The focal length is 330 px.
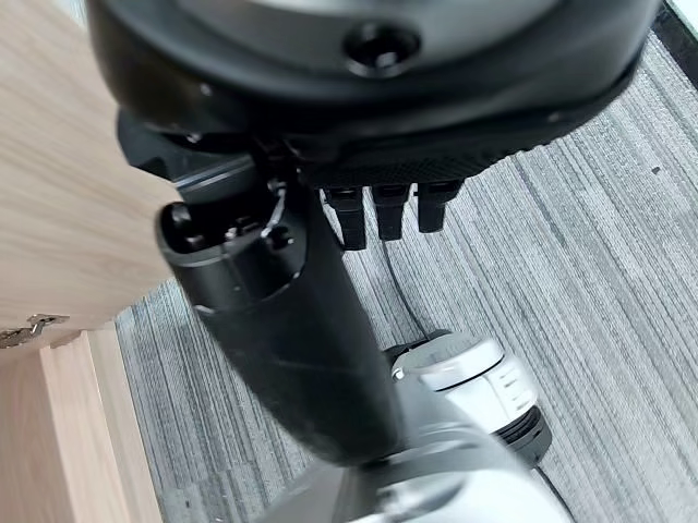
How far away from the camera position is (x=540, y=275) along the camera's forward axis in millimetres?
543

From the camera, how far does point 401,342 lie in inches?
22.28

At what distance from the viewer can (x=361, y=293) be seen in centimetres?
59.1

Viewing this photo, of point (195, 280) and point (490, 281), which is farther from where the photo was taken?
point (490, 281)

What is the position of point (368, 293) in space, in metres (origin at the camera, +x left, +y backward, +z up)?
(-0.036, -0.589, -0.037)

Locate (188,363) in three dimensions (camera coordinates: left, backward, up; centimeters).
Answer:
(30.2, -62.8, -17.2)

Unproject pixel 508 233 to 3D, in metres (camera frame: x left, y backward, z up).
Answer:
(-0.272, -0.561, 0.066)

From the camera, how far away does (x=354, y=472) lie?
0.446 ft

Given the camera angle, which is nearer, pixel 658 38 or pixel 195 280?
pixel 195 280

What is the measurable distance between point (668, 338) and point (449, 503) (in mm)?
590

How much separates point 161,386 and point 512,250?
0.68 metres

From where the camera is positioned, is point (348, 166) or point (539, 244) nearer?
point (348, 166)

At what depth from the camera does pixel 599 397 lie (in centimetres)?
50.2

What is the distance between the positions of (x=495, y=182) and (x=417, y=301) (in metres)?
0.25

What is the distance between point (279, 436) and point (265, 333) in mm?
581

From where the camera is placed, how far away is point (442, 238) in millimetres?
581

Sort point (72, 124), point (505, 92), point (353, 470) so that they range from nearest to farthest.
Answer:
point (505, 92) < point (353, 470) < point (72, 124)

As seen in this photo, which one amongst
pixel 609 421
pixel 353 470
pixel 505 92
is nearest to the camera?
pixel 505 92

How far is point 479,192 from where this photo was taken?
0.58 m

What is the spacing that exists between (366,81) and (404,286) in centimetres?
54.6

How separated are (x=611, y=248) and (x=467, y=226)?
0.22 m

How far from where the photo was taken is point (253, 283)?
0.07 meters

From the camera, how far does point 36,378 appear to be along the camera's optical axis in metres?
0.59
